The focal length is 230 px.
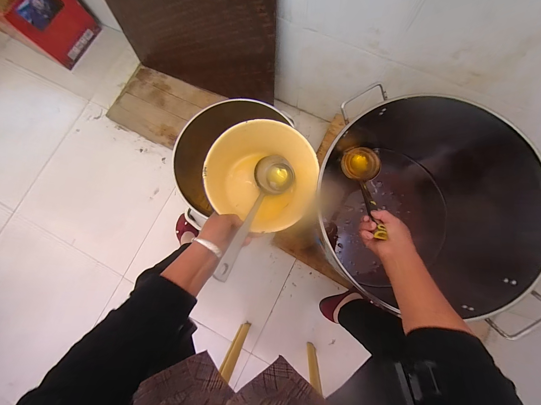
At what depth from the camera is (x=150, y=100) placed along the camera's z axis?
1030 millimetres

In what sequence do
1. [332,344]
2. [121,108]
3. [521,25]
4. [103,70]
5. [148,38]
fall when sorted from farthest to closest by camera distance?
[103,70], [121,108], [148,38], [332,344], [521,25]

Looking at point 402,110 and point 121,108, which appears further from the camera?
point 121,108

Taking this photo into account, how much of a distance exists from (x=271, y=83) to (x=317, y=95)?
0.628 ft

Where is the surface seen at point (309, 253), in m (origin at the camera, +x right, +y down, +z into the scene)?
(0.144, 0.189, 0.842)

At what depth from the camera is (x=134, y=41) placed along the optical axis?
0.943 meters

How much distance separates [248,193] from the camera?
53.7cm

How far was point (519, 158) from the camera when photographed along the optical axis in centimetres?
44.0

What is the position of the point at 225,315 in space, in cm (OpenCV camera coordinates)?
(-17.7, 44.3, 89.0)

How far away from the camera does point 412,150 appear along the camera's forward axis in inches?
25.13

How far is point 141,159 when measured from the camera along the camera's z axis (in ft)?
3.389

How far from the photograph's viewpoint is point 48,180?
3.418 ft

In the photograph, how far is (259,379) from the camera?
0.378 m

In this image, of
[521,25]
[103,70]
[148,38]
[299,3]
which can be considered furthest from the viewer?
[103,70]

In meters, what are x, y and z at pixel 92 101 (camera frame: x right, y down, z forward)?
(-0.852, -0.483, 1.087)

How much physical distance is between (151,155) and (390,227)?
3.288 ft

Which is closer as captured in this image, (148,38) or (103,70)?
(148,38)

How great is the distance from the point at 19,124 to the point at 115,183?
0.557 m

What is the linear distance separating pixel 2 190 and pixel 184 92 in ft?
2.897

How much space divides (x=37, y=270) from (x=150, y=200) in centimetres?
58.9

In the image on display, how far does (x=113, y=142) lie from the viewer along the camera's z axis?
3.445ft

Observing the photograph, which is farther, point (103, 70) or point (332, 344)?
point (103, 70)

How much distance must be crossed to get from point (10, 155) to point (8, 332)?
777 mm
